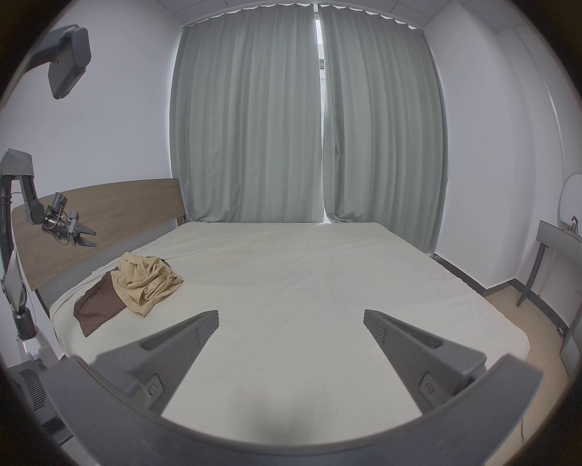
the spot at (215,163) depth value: 1324mm
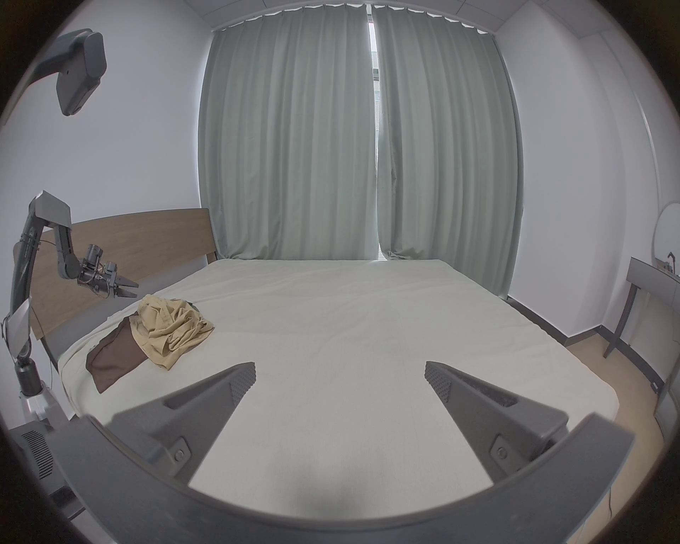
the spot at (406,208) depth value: 1287mm
